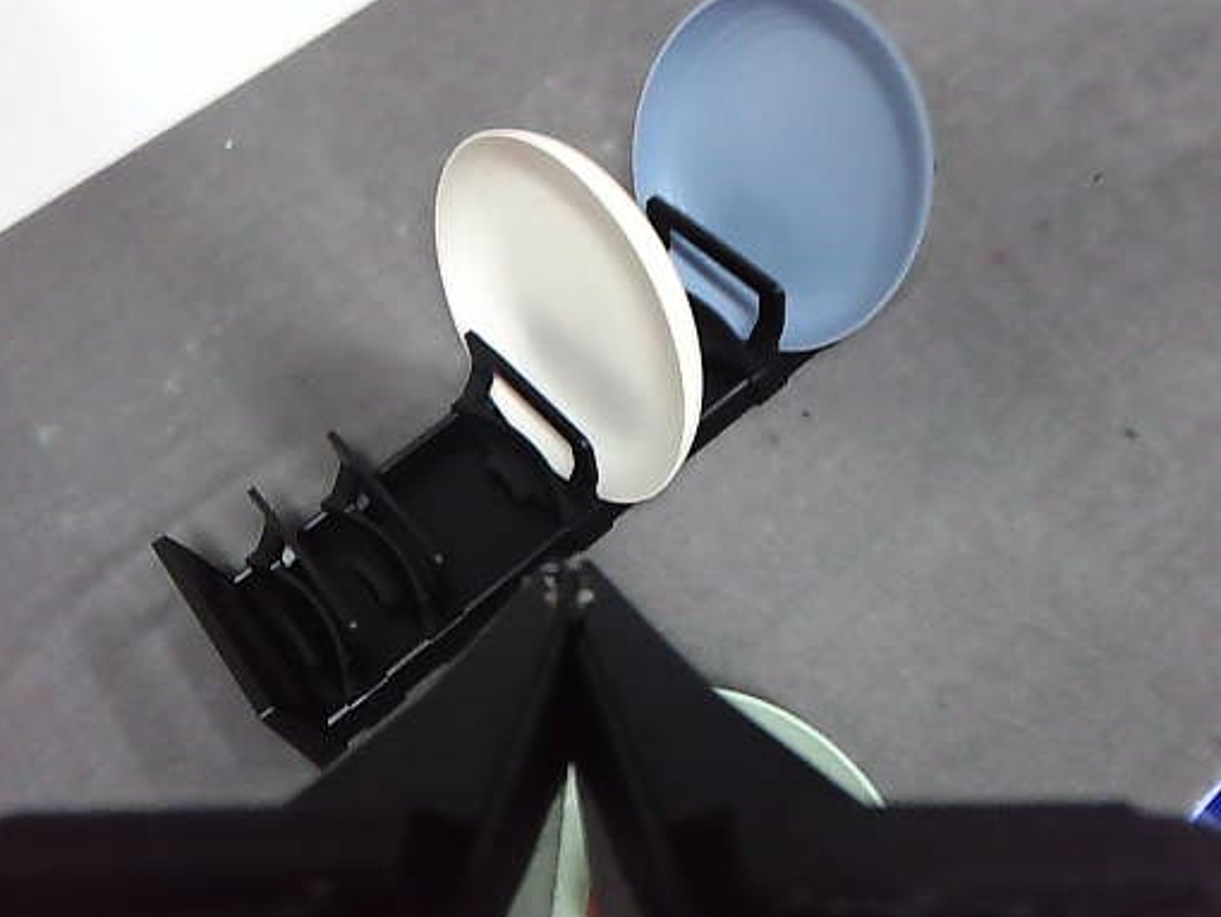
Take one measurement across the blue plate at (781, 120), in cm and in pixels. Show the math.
Actual size ≈ 14.5 cm
Opposite edges: (713, 231), (897, 53)
Size in the image = √((897 − 713)² + (231 − 53)²) = 256 px
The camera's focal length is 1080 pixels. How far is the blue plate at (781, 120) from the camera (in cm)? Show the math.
Depth = focal length × actual size / size in the image = 1080 × 14.5 / 256 = 61.2 cm
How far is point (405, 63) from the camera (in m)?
0.85
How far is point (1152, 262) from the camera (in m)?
0.63
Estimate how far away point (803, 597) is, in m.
0.55
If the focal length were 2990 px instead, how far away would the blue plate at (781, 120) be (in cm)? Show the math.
Depth = focal length × actual size / size in the image = 2990 × 14.5 / 256 = 169.4 cm
